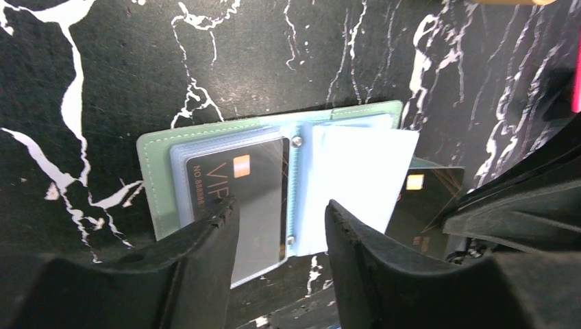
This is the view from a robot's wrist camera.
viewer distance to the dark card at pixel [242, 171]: 14.4 cm
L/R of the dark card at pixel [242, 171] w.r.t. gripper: left
